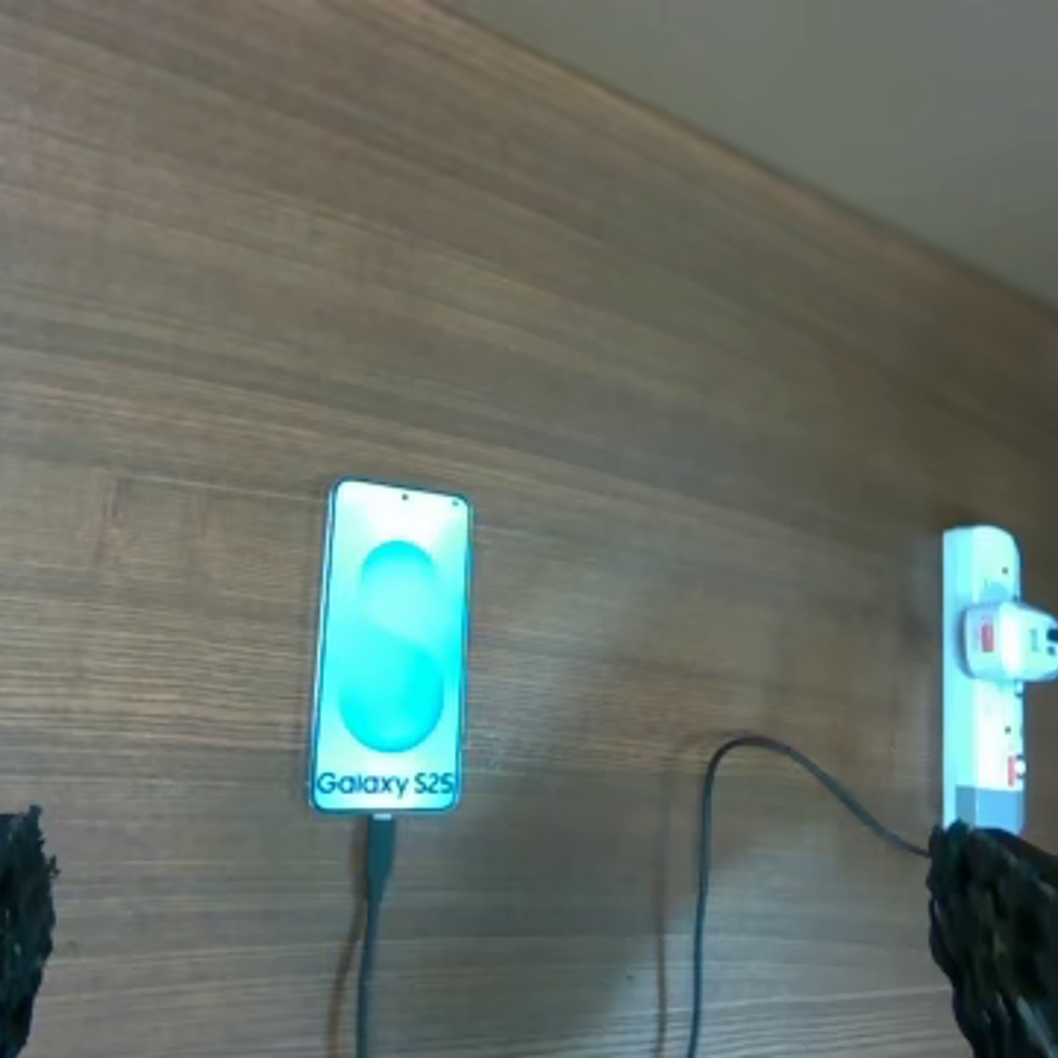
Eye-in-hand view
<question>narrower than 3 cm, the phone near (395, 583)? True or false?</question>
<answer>False</answer>
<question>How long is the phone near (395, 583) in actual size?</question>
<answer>14.4 cm</answer>
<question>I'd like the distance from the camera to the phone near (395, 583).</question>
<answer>43.4 cm</answer>
